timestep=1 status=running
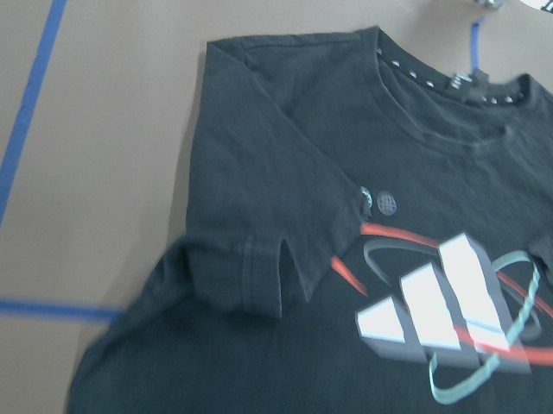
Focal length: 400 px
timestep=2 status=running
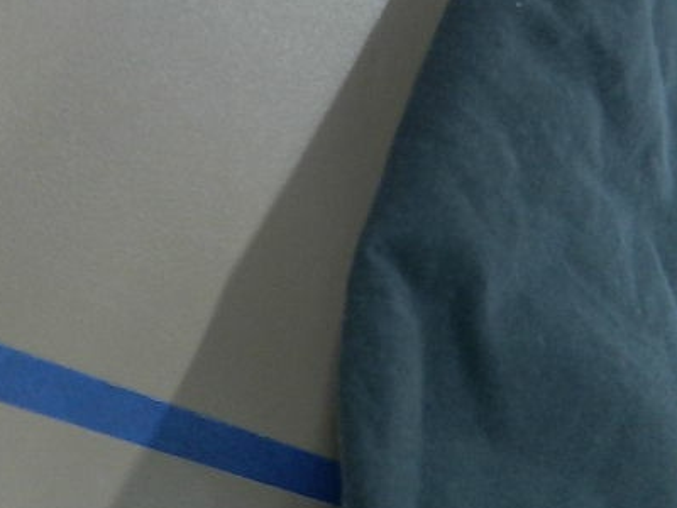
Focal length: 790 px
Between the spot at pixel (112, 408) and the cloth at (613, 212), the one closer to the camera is the spot at pixel (112, 408).
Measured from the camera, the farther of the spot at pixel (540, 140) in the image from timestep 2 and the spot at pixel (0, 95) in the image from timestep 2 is the spot at pixel (540, 140) in the image from timestep 2.
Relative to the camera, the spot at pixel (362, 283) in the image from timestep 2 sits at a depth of 17.5 centimetres.
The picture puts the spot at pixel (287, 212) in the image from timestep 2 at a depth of 17.0 centimetres.
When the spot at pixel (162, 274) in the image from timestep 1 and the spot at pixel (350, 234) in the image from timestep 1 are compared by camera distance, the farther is the spot at pixel (350, 234) in the image from timestep 1.
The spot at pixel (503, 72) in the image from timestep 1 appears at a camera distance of 43.6 centimetres.
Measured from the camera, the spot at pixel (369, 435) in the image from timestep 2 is 17.4 centimetres away.
